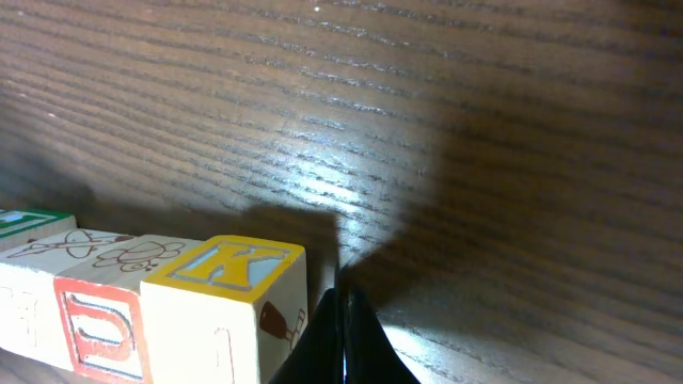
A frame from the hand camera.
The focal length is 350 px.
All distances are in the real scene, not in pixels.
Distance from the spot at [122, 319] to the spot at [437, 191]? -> 0.082m
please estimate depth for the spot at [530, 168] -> 0.076m
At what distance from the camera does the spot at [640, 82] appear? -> 0.066m
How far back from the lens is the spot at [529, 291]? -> 0.082m
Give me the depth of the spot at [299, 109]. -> 0.089m
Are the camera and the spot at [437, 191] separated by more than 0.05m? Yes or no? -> yes
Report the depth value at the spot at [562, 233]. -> 0.077m
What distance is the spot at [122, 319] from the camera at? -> 0.083m
